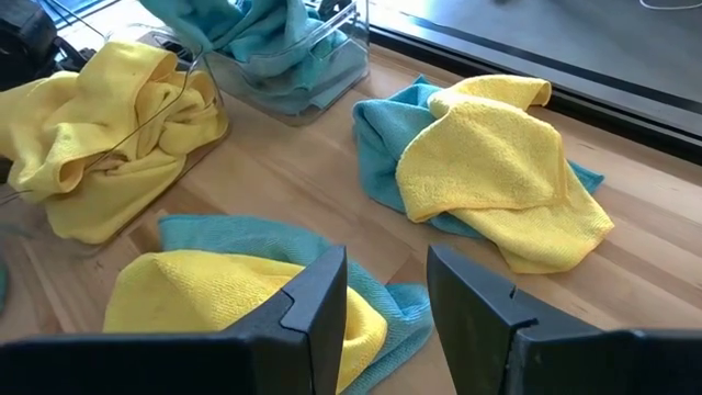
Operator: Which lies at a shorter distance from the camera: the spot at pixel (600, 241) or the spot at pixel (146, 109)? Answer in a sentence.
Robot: The spot at pixel (600, 241) is in front.
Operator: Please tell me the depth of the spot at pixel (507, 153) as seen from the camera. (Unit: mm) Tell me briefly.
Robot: Depth: 296 millimetres.
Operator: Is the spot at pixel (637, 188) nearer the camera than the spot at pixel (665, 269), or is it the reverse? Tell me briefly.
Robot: Should be the spot at pixel (665, 269).
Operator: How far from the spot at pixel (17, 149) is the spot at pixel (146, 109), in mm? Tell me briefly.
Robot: Roughly 122 millimetres in a straight line.
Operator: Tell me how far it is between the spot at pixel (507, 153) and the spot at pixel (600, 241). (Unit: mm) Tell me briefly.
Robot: Roughly 110 millimetres in a straight line.
